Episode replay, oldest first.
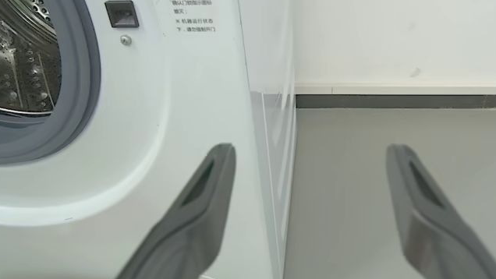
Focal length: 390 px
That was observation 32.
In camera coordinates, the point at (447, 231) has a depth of 7.7cm.
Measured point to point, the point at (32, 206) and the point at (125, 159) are 16.4cm apart.
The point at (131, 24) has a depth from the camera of 33.1cm.
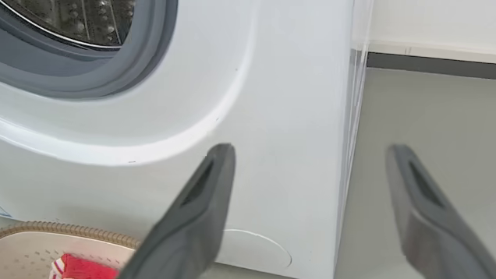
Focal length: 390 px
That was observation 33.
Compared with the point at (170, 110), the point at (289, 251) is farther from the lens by 10.2cm.
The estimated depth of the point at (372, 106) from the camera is 84.5cm.
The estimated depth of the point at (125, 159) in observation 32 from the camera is 43.5cm.
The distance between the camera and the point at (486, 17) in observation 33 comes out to 75.9cm.
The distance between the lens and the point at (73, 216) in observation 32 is 48.6cm.
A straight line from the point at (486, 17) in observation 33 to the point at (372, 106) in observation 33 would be 30.9cm long.
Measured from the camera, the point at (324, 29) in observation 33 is 26.2cm away.
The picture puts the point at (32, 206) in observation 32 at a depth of 51.0cm.
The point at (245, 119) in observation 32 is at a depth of 35.3cm.
